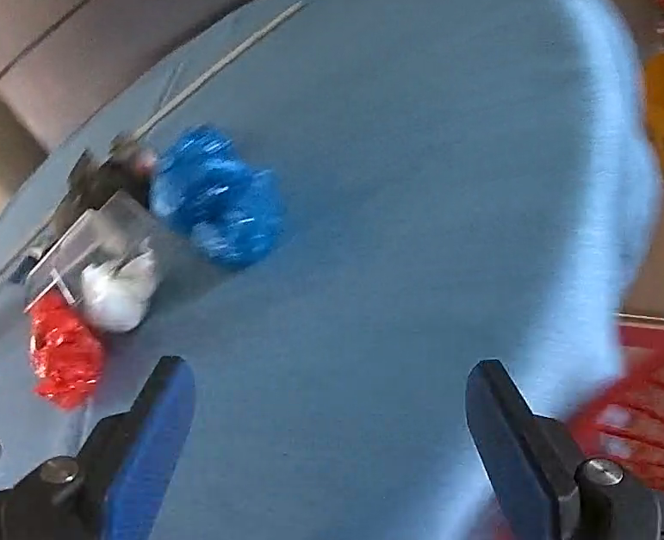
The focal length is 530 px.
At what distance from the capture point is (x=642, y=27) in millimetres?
911

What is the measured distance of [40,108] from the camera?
35.94 inches

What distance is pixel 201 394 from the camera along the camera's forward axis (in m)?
0.27

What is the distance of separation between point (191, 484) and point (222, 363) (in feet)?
0.22

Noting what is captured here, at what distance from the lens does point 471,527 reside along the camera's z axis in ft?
0.62

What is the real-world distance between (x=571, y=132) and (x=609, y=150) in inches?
0.89

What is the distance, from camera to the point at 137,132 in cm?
59.2

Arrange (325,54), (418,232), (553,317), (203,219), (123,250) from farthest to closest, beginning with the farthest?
(325,54)
(123,250)
(203,219)
(418,232)
(553,317)

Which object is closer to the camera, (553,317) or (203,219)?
(553,317)

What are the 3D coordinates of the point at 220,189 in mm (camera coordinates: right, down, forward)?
(-68, -48, 312)

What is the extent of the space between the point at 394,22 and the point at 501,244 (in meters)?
0.30

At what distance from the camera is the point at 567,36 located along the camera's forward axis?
0.30 m

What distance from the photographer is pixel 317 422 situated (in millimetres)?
221

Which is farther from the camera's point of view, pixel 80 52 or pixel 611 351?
pixel 80 52

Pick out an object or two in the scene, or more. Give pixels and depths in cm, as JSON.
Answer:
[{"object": "red wrapper", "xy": [67, 351], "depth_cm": 30.6}]

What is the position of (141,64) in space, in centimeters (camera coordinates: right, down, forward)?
(-35.6, -37.8, 88.8)

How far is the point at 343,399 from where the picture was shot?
222 mm

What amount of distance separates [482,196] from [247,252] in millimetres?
138
